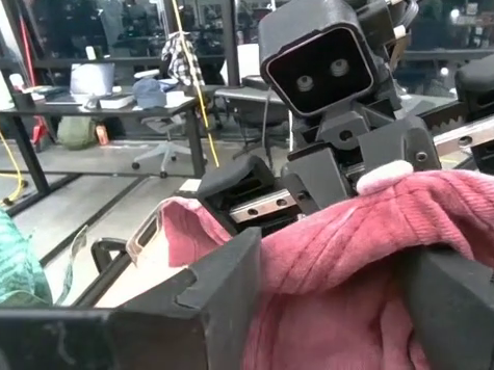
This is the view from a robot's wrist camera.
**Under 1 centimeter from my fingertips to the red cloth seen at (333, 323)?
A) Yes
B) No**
B

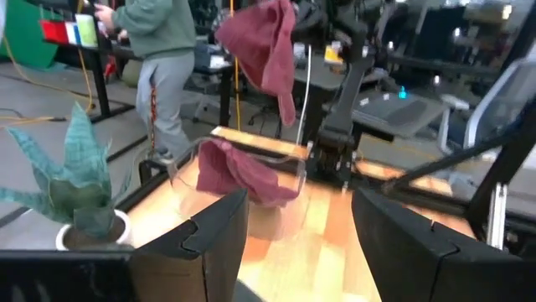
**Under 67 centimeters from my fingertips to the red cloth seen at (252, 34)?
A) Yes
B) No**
A

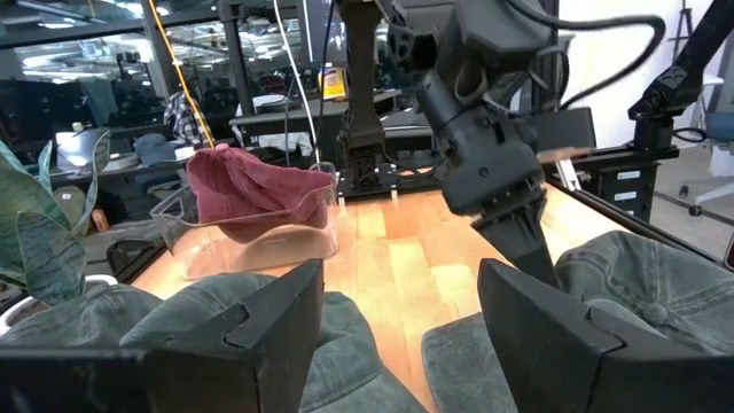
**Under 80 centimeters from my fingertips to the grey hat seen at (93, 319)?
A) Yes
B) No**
A

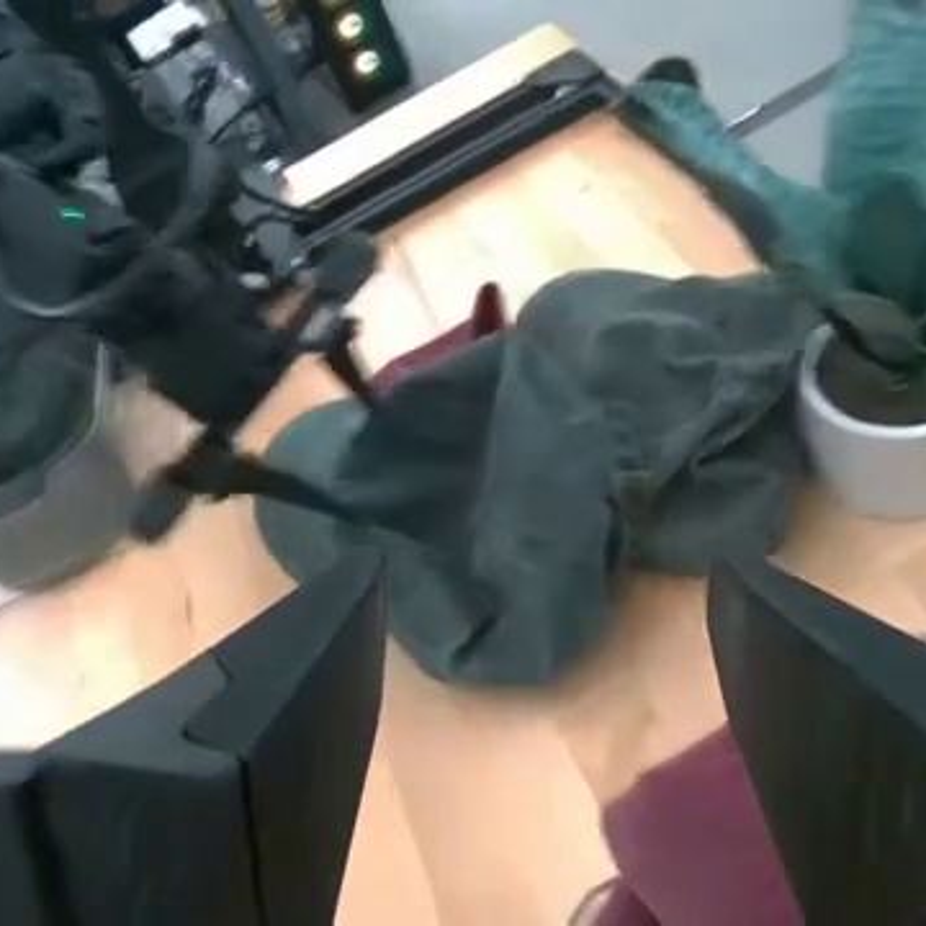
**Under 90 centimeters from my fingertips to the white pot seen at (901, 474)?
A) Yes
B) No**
A

